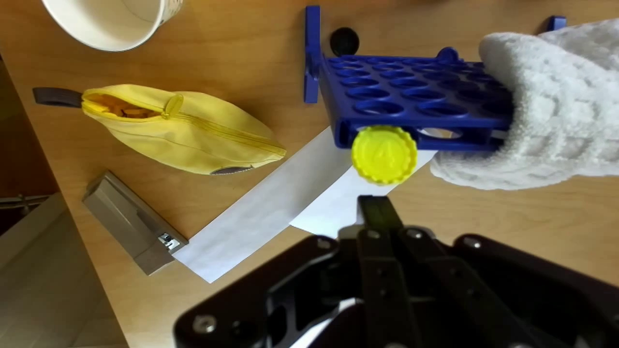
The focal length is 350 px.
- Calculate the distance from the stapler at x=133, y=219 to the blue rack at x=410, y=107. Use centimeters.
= 37.6
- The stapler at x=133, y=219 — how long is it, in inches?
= 5.3
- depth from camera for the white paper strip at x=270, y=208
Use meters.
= 0.472
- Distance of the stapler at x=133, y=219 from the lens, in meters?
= 0.436
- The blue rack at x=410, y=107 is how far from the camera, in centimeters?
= 19.5
